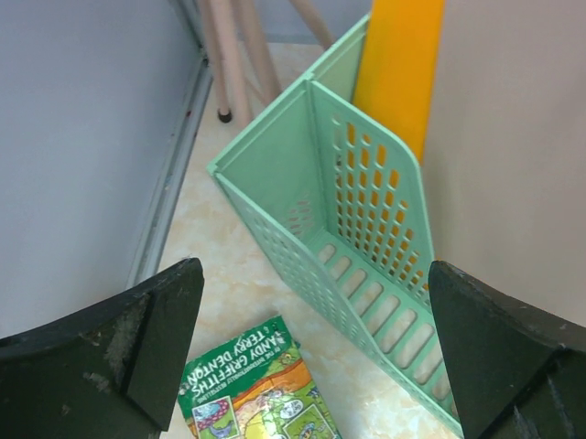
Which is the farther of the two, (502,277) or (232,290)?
(232,290)

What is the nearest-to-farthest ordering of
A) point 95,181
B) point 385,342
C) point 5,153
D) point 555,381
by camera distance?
point 555,381, point 5,153, point 385,342, point 95,181

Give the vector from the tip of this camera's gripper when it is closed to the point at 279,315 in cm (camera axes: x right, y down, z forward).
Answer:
(-2.1, 8.3, 27.7)

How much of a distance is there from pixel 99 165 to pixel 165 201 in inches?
4.43

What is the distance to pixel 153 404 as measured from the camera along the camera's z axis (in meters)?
0.107

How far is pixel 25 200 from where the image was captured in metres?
0.380

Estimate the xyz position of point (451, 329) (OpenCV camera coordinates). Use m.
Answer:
(0.050, 0.034, 0.121)

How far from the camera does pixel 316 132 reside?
283 mm

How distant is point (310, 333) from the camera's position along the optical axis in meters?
0.448

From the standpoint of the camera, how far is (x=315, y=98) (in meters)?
0.246

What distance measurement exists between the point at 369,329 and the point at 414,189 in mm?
242

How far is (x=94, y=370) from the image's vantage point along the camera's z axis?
0.079m

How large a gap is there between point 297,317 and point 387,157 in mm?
270

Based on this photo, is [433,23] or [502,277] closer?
[433,23]

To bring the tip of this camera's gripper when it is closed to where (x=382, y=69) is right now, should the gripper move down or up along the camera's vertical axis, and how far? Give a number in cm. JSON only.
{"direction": "up", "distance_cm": 11.6}

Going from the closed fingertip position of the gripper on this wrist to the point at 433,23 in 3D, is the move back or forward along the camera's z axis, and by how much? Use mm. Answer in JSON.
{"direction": "forward", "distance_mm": 66}

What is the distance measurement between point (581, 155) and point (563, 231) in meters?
0.059

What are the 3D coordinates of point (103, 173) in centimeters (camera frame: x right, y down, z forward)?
(-22.6, -5.6, 48.4)

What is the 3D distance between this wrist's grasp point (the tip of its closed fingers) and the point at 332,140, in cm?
14.8

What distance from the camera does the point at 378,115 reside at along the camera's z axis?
269mm

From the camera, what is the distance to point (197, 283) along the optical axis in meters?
0.146

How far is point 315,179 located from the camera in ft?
1.167

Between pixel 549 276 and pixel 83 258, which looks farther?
pixel 83 258

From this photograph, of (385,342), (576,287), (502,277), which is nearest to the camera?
(576,287)

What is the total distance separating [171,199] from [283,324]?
0.245m

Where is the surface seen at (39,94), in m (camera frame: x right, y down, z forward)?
(-0.238, -0.118, 0.381)

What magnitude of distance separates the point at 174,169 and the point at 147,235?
0.106m
